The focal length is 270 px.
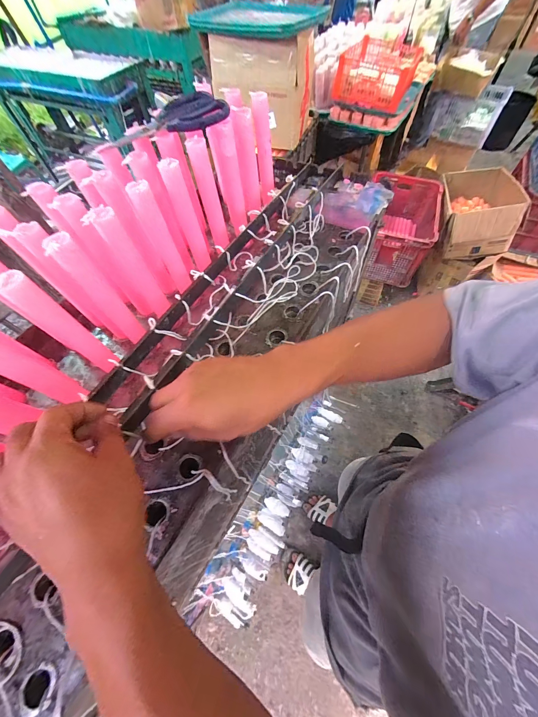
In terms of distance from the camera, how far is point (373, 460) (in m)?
0.59

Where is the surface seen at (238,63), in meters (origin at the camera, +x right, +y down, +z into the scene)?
(-0.124, -1.221, 1.118)

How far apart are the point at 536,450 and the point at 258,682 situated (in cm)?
137.5

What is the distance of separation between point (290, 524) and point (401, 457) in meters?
0.93

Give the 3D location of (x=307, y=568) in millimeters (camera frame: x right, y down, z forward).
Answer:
(156, 846, 1089)

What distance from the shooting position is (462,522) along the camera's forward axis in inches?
8.78

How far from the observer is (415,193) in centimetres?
147.8

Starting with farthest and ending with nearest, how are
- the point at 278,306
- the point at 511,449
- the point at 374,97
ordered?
1. the point at 374,97
2. the point at 278,306
3. the point at 511,449

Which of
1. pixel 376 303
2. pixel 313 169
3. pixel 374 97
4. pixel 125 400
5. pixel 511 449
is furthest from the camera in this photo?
pixel 376 303

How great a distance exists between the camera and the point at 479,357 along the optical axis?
0.26m

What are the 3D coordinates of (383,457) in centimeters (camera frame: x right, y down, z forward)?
(23.7, 20.4, 55.9)

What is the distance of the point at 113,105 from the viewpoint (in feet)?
6.43

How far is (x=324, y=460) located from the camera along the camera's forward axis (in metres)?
1.11

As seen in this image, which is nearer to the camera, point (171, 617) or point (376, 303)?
point (171, 617)

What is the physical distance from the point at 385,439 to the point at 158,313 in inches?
52.21

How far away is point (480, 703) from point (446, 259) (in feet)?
5.72

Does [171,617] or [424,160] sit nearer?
[171,617]

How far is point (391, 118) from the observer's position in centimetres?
132.4

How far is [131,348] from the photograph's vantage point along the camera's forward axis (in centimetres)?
40.9

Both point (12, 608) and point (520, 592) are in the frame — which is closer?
point (520, 592)

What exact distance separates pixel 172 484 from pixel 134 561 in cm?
12.7

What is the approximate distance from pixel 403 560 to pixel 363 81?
75.95 inches

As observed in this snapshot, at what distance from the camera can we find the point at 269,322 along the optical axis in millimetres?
404
